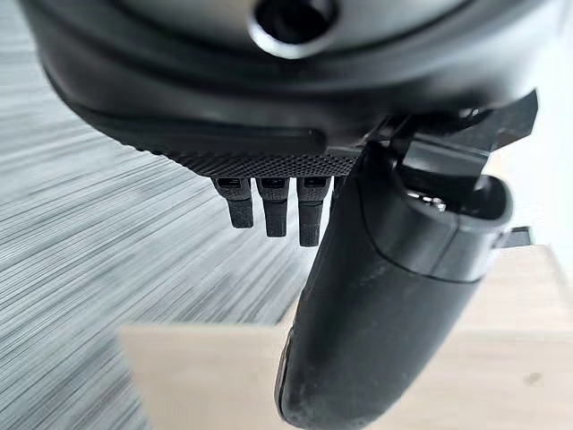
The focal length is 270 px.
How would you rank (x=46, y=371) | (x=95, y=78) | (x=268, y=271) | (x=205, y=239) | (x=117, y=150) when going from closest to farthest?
(x=95, y=78), (x=46, y=371), (x=117, y=150), (x=205, y=239), (x=268, y=271)

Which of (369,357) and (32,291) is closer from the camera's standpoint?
(369,357)

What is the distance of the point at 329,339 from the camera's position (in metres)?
0.070

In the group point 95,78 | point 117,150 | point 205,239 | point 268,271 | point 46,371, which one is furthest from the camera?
point 268,271

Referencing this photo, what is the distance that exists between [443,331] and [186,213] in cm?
81.3

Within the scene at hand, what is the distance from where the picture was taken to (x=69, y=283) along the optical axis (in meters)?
0.544

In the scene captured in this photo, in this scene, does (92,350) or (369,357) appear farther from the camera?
(92,350)

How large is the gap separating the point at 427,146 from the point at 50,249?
2.301ft

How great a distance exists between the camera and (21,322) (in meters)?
0.477

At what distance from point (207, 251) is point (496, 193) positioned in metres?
0.836

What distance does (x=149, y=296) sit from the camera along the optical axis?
0.664 meters

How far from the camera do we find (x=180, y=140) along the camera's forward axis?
0.063m

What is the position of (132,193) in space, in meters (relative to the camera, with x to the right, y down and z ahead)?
(-0.414, -0.081, 0.678)

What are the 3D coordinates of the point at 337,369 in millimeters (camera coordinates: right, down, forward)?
(10, 38, 72)

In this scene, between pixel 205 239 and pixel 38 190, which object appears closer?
pixel 38 190

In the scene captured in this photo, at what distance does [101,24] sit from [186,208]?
2.641 feet

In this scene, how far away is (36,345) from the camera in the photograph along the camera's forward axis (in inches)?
19.20

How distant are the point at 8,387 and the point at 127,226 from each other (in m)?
0.351

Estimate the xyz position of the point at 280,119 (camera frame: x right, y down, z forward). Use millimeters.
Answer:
(-4, -22, 57)

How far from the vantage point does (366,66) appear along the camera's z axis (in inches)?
1.91

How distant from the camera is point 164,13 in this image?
0.144 feet

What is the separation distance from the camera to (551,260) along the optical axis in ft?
2.195

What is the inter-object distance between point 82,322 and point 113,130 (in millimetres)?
663
